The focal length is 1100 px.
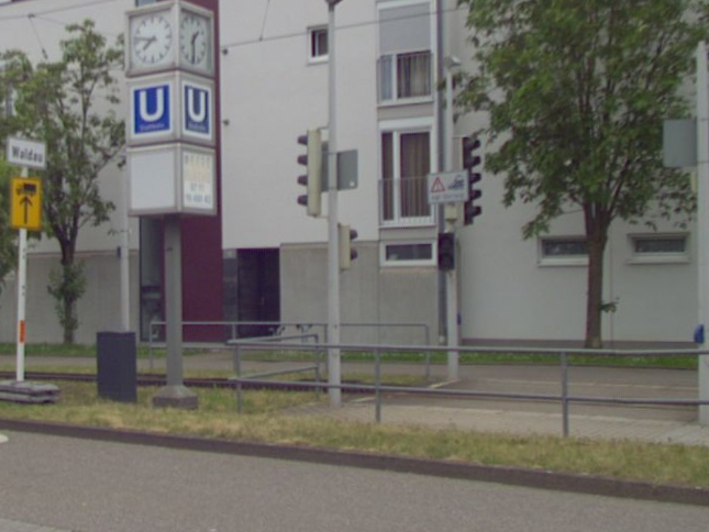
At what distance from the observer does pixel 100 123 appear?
2814 centimetres

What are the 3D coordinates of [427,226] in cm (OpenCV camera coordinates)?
(150, -85, 2532)

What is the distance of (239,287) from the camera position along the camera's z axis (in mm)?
27396

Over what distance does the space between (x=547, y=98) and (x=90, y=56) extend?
11331 millimetres

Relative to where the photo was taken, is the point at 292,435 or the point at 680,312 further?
the point at 680,312

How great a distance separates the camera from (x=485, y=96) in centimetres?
2265

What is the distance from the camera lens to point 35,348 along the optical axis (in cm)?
2765

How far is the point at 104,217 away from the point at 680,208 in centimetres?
1263

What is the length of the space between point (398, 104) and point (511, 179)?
4.96 meters

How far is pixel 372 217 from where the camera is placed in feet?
84.6

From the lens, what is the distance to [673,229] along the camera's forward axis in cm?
2414

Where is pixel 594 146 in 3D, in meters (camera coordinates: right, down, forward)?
(4.09, -2.04, 20.67)

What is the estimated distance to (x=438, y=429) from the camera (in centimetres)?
1104

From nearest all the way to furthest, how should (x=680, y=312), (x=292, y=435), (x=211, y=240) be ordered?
(x=292, y=435) → (x=680, y=312) → (x=211, y=240)

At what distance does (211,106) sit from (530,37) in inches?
365

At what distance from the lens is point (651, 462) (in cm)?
862

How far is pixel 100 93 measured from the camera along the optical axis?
92.9 ft

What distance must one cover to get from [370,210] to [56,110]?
30.6 ft

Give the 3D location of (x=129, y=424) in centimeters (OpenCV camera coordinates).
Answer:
(-223, 154, 1068)

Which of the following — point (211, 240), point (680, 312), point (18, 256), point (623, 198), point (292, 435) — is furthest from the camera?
point (211, 240)

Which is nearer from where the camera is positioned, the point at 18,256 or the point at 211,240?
the point at 18,256

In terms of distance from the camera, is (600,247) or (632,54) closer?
(632,54)

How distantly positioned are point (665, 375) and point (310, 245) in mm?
9348
